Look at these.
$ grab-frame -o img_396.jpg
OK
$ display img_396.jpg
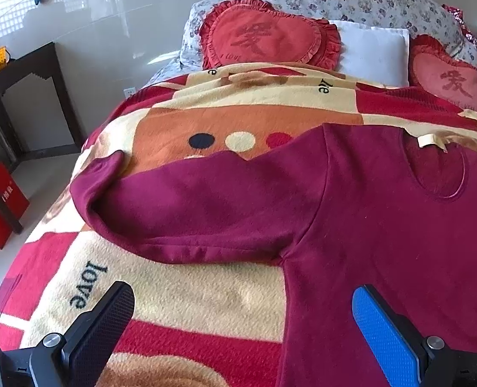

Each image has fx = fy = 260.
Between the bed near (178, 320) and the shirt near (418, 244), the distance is 25.4 cm.
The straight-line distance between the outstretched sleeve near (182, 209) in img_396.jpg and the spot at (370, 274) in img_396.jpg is 19.6 cm.
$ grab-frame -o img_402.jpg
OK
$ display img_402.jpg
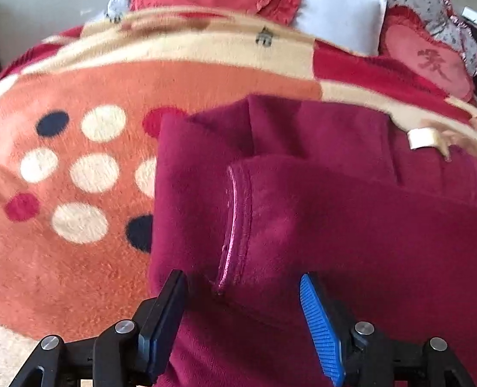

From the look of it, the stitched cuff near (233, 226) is 12.9 cm from the camera.
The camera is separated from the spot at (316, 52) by 27.1 cm.
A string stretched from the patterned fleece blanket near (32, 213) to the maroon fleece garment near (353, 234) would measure 20.9 cm.
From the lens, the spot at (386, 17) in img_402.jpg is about 59.6 cm away.
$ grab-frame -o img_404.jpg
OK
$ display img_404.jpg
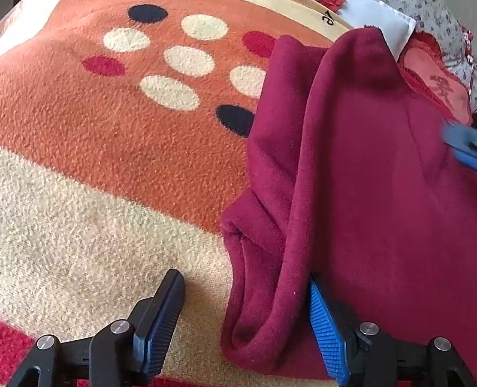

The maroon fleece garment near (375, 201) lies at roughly 15.2 cm from the camera.
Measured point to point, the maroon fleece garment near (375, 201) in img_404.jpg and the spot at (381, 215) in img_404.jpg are 1.0 cm apart.
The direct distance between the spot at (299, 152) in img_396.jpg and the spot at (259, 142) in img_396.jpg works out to 5.7 cm.
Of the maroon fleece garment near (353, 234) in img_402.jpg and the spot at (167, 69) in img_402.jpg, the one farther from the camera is the spot at (167, 69) in img_402.jpg.
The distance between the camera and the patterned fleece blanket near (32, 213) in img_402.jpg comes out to 14.6 cm.
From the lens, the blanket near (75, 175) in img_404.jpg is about 11.6 cm away.
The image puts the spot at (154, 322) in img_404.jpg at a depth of 7.5 cm.
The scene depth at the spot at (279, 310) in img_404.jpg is 9.9 cm.
